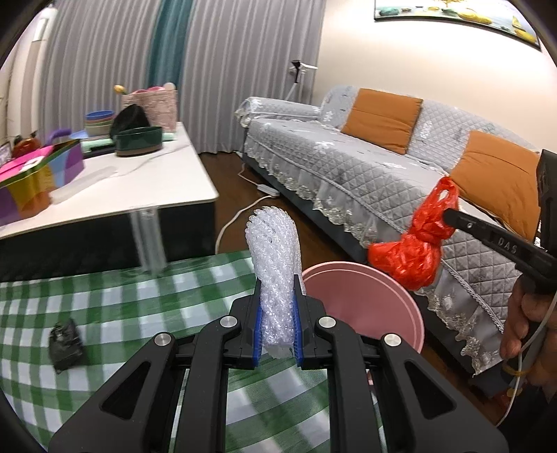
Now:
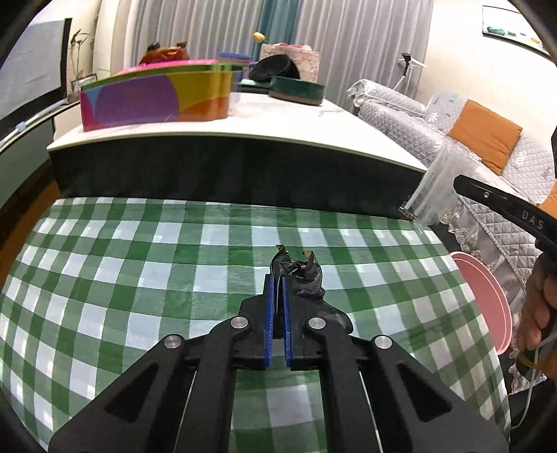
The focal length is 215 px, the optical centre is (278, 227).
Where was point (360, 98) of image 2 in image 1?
[247, 117]
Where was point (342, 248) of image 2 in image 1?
[133, 302]
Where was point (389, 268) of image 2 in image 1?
[175, 316]
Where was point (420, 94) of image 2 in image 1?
[316, 97]
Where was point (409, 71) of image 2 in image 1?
[300, 77]
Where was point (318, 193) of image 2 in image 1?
[111, 255]
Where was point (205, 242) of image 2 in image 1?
[48, 310]
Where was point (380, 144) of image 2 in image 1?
[171, 184]
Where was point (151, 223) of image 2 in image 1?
[25, 300]
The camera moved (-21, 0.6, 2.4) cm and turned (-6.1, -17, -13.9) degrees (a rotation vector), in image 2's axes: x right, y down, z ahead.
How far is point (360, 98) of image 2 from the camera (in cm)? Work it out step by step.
Same point in image 1: (247, 117)
Lens distortion: too large to triangulate
Depth by eye ≈ 133.1 cm
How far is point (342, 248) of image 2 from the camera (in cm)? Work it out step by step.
Same point in image 1: (133, 302)
Lens distortion: too large to triangulate
Depth by eye ≈ 25.3 cm
